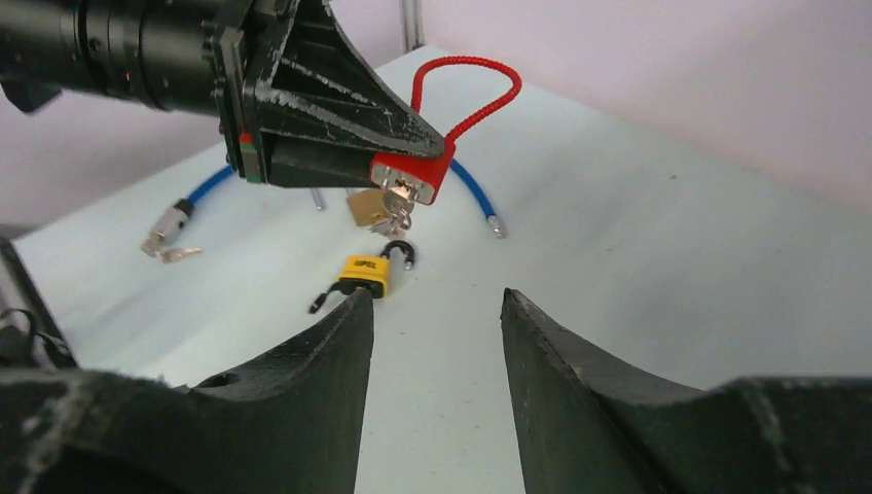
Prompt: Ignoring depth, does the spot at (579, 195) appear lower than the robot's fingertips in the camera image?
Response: no

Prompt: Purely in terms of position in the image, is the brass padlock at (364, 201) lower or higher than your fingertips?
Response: higher

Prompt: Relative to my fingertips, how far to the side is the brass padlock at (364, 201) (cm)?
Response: 8.9 centimetres left

